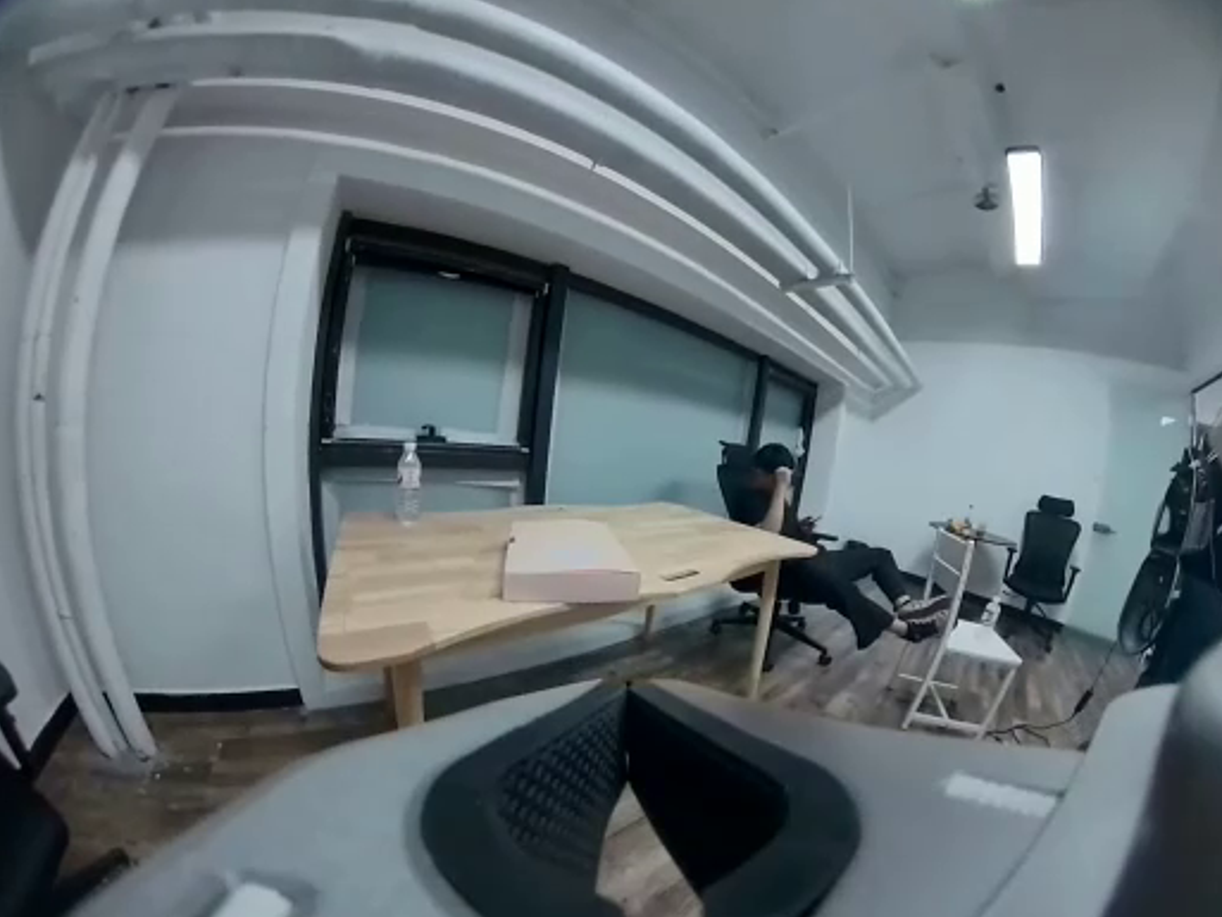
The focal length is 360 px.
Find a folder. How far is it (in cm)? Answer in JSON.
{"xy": [568, 565], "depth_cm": 62.8}
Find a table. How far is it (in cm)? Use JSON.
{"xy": [415, 606], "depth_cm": 52.8}
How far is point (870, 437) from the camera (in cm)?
348.2
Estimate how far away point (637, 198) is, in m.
1.206
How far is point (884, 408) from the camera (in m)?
3.361
